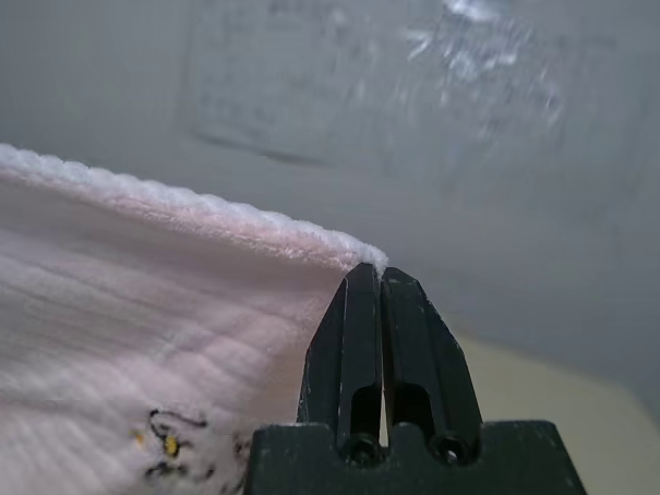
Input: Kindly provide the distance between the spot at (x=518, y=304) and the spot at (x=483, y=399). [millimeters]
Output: 646 millimeters
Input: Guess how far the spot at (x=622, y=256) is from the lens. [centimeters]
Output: 118.3 centimeters
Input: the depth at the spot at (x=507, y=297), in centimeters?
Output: 129.2 centimeters
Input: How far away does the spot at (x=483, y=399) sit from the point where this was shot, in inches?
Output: 28.5 inches
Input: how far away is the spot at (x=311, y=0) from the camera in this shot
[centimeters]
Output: 127.3 centimeters
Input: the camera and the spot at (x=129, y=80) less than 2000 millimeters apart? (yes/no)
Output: yes
